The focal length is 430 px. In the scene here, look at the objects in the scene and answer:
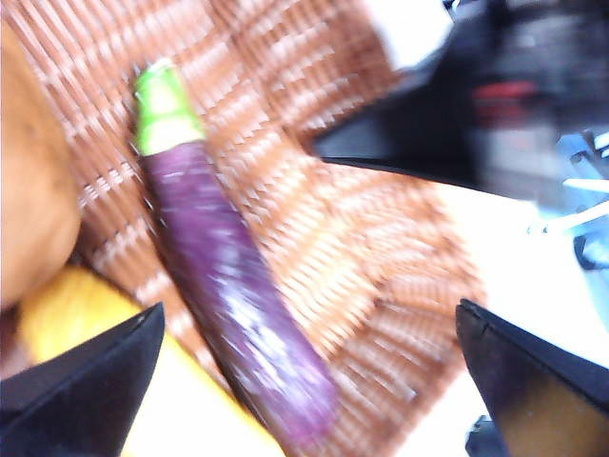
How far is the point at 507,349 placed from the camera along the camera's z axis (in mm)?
92

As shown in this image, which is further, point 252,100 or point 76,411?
point 252,100

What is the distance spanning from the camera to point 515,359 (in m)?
0.090

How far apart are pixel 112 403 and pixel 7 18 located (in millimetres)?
186

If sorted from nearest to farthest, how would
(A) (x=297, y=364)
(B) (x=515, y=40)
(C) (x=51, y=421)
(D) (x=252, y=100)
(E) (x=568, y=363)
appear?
(C) (x=51, y=421) → (E) (x=568, y=363) → (B) (x=515, y=40) → (A) (x=297, y=364) → (D) (x=252, y=100)

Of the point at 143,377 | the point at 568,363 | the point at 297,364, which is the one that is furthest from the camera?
the point at 297,364

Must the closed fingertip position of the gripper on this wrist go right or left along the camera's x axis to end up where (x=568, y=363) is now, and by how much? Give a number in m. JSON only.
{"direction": "right", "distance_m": 0.047}

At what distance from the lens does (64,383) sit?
0.073 metres

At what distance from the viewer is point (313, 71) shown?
222 mm

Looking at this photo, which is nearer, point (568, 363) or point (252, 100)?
point (568, 363)

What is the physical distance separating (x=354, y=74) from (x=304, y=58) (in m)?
0.027

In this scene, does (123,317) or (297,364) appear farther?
(297,364)

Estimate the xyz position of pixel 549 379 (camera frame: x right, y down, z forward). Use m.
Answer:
(0.043, 0.027, 0.079)

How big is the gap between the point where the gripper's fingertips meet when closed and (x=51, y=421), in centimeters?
8.5

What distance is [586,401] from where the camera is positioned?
0.229ft

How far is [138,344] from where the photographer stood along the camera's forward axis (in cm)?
10.0

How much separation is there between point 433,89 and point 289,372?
14.3 cm

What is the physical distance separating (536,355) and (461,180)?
10.6 centimetres

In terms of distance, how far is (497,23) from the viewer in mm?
167

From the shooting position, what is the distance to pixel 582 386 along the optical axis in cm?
7.2

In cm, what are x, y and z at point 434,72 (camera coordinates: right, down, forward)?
(5.0, -6.4, 17.8)

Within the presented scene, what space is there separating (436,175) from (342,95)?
0.071m

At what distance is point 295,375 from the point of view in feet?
0.702

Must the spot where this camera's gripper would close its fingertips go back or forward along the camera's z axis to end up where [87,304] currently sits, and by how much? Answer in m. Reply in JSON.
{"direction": "forward", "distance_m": 0.054}

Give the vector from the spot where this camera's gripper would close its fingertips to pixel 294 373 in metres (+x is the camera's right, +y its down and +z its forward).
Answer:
(-0.008, 0.045, 0.081)

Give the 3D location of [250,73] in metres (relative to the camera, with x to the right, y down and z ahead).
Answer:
(-0.033, -0.084, 0.234)
